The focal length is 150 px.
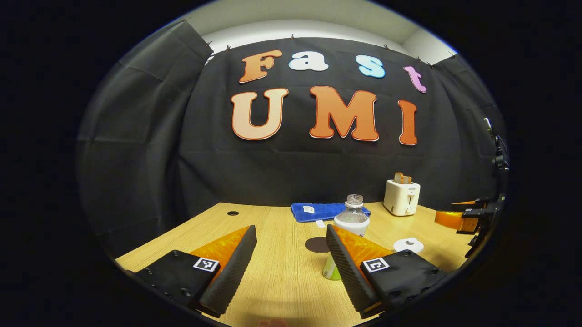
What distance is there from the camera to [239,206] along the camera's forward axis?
71.2cm

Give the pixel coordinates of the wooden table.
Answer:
(282, 277)

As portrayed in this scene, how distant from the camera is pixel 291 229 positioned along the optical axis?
496 mm

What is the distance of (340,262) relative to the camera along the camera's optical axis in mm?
86

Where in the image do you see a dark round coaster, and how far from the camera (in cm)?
[316,245], 38.0 cm

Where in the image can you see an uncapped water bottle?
[351,220]

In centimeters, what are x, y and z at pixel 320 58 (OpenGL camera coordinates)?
(19.7, 80.8, -69.1)

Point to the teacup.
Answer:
(408,245)

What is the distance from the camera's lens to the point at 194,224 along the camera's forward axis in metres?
0.44

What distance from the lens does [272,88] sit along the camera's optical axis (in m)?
0.71

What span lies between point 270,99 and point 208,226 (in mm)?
746

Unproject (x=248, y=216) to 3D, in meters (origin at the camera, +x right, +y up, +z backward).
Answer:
(-0.189, -0.257, -0.601)

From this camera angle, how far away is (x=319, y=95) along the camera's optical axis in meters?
0.69

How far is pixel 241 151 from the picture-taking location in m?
0.72

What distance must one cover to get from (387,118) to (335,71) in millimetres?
455

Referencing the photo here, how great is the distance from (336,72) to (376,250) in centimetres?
97.7

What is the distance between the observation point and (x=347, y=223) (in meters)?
0.21

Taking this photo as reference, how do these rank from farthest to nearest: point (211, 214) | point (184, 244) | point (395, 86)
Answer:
point (395, 86) > point (211, 214) > point (184, 244)

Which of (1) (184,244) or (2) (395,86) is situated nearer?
(1) (184,244)

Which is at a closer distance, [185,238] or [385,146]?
[185,238]

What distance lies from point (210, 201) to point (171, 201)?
9.41 inches
